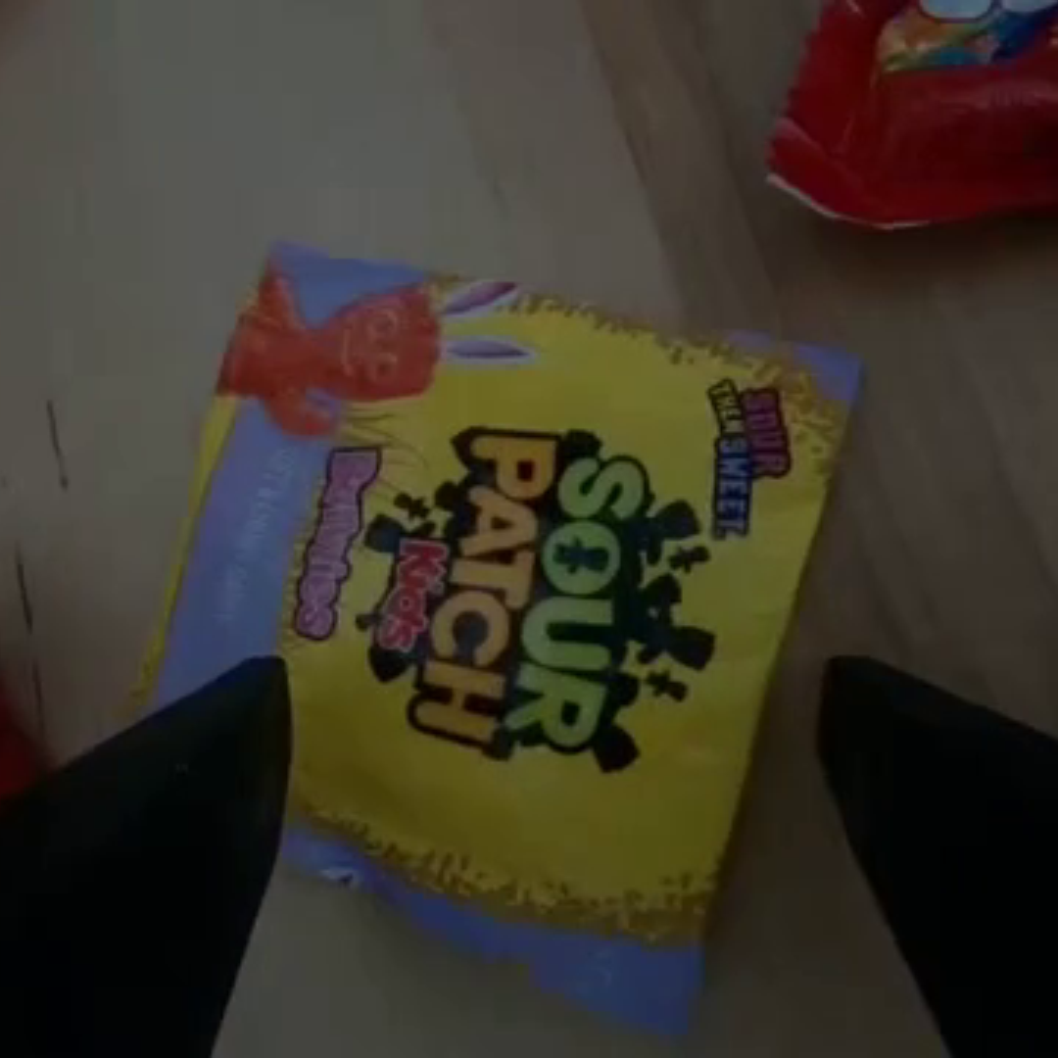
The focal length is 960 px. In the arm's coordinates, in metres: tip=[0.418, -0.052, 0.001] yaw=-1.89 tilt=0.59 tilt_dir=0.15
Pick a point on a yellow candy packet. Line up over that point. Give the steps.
Yellow candy packet: pixel (501, 615)
Spot straight below the gripper: (571, 696)
Gap right in the image ≈ -0.008 m
Gap up in the image ≈ 0.010 m
Image right, in the arm's axes = (cos(yaw), sin(yaw)) = (cos(-1.89), sin(-1.89)) = (-0.314, -0.949)
Image up, in the arm's axes = (-sin(yaw), cos(yaw)) = (0.949, -0.314)
Move = gap right × image right + gap up × image up = -0.008 × (-0.314, -0.949) + 0.010 × (0.949, -0.314) = (0.012, 0.004) m
Goal = tip + move = (0.418, -0.052) + (0.012, 0.004) = (0.430, -0.048) m
Length of the move = √(0.012² + 0.004²) = 0.013 m
Lined up before moving (within 0.02 m)? 0.013 < 0.02, so yes
